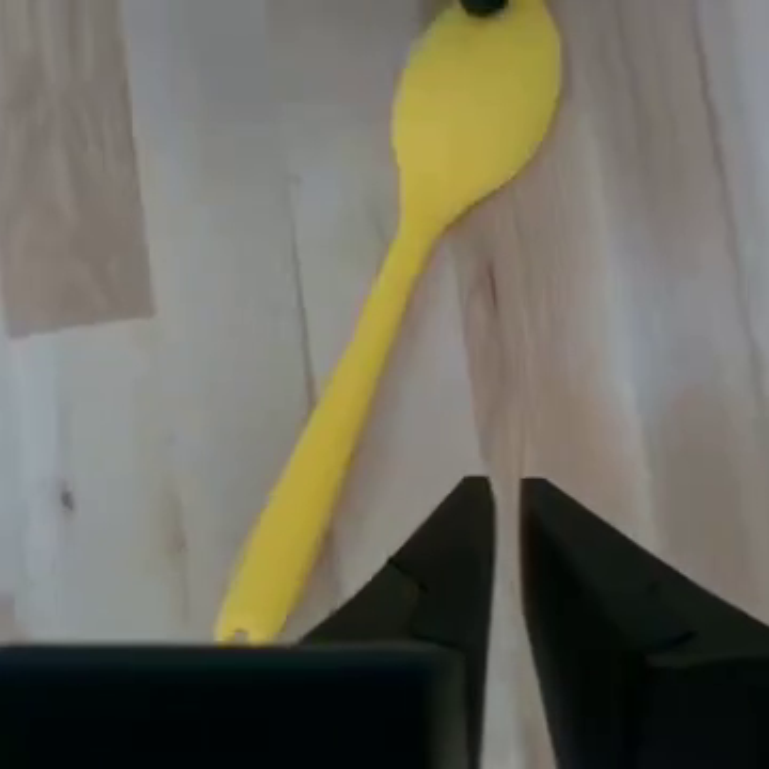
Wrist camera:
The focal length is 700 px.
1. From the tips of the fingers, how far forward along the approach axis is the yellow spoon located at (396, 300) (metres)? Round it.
0.09 metres
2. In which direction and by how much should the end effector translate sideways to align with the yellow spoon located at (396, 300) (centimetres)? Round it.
2 centimetres left
